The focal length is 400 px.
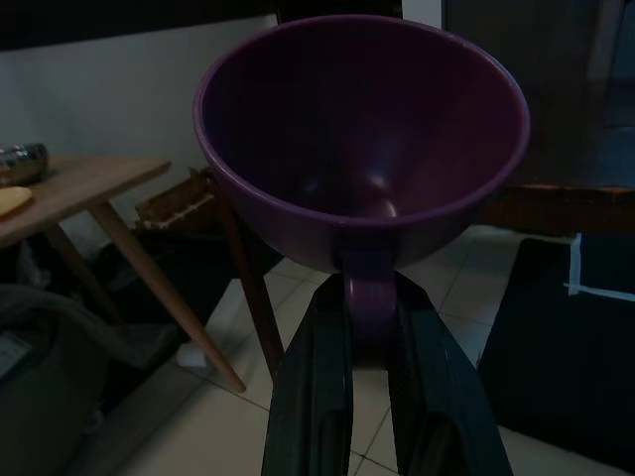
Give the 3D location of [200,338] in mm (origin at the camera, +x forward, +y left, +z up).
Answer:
(1029, 295, -274)

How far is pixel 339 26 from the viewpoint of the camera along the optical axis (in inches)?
5.11

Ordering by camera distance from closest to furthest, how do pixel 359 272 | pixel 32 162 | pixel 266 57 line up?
pixel 359 272 < pixel 266 57 < pixel 32 162

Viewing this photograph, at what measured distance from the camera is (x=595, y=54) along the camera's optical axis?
46.48 inches

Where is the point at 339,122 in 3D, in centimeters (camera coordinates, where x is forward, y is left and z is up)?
(15.7, -0.9, 4.2)

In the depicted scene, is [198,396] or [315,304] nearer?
[315,304]

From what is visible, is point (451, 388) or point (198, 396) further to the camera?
point (198, 396)

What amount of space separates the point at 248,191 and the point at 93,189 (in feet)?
2.647

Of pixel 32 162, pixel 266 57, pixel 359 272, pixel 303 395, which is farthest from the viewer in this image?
pixel 32 162

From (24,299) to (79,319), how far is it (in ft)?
0.427

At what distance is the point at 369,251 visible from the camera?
92 mm

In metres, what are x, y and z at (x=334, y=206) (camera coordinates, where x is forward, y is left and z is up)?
(0.161, -0.007, 0.010)

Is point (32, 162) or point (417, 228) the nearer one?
point (417, 228)

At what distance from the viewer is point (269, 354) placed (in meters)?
1.025

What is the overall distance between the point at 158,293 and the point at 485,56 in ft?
3.155

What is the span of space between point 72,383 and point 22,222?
0.459m

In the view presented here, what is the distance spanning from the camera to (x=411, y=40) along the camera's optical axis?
5.05 inches

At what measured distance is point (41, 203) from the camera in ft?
2.472

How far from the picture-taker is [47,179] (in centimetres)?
90.8

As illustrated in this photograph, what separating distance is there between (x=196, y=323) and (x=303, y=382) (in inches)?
40.12

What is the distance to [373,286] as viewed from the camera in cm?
8.8

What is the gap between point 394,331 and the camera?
0.086 m

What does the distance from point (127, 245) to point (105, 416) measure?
573 mm
